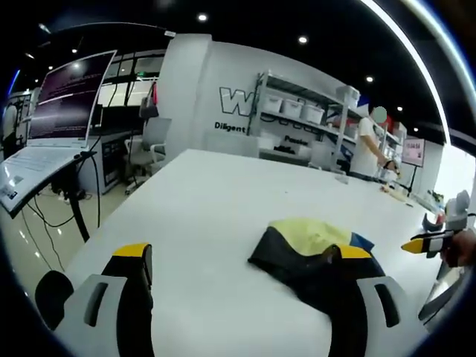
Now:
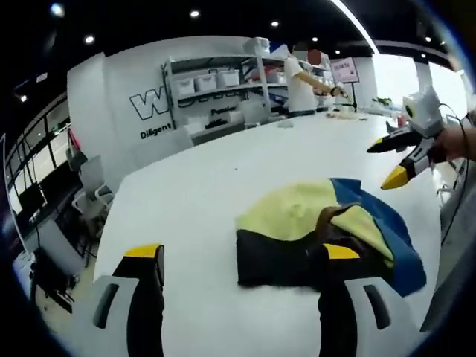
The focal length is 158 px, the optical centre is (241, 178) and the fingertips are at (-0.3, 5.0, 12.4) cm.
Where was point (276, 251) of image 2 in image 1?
[286, 253]
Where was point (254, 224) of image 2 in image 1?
[282, 230]
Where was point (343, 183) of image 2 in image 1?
[359, 240]
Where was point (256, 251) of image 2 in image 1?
[274, 245]
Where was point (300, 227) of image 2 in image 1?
[311, 248]
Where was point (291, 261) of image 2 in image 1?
[293, 265]
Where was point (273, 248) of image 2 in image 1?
[286, 250]
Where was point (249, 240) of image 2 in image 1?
[273, 236]
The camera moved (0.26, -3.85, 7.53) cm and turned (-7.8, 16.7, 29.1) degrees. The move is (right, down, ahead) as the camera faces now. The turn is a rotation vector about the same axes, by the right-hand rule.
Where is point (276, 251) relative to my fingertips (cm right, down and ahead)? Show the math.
In image 1: (286, 253)
Lens distortion: significant, but it mostly cancels in the depth
With the camera's turn undone = (286, 253) rotated by (7.8, -16.7, -29.1) degrees = (262, 208)
Disparity in y = 208 - 251 = -43 px
Pixels from centre = 208 - 178 = 30 px
Depth = (focal length * move down - pixels from centre * move ahead) / disparity = (158 * (-3.85) - 30 * 7.53) / (-43) = (-608.3 - 225.9) / (-43) = -834.2 / (-43) = 19.4 cm
Right of the camera ~ 4.7 cm
Down from the camera ~ 9.9 cm
From the fingertips = (right, down, depth) - fingertips = (4.7, 9.9, 19.4) - (-0.3, 5.0, 12.4) = (5.0, 4.9, 7.0) cm
Between the fingers? no
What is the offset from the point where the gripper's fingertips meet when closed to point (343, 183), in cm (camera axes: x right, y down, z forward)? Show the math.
In image 1: (359, 240)
Lens distortion: too large to triangulate
Depth by eye ~ 27.7 cm
Right of the camera ~ 21.0 cm
Down from the camera ~ 1.0 cm
From the fingertips = (right, down, depth) - fingertips = (21.0, 1.0, 27.7) - (-0.3, 5.0, 12.4) = (21.3, -4.0, 15.3) cm
Between the fingers? no
